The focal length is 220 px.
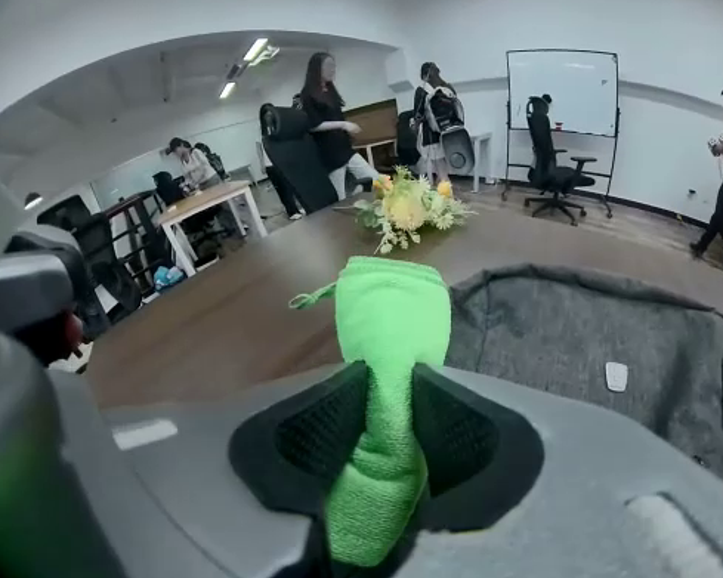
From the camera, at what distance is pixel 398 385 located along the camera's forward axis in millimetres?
102

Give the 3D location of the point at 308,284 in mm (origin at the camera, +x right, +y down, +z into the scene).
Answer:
(-79, -6, 330)

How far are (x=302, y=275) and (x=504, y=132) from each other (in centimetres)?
323.3

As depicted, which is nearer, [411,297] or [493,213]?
[411,297]

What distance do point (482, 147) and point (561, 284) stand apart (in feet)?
10.828

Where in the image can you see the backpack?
(629, 359)

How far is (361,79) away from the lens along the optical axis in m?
2.889

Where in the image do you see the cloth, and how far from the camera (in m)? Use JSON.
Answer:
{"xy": [388, 327], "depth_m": 0.108}

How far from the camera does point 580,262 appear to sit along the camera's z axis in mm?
225

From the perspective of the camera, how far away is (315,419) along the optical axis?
8.5 cm

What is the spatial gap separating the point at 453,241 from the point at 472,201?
2.395 meters

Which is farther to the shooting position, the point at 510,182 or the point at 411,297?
the point at 510,182

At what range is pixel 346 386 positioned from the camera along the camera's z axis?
92 millimetres

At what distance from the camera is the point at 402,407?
0.331ft

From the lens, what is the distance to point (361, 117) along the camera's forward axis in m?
3.431

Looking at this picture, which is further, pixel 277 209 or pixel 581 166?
pixel 277 209

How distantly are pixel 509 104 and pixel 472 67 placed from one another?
0.799 meters

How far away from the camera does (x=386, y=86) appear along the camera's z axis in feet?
8.894

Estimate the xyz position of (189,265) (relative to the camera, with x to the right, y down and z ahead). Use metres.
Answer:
(-1.367, -0.146, 1.585)
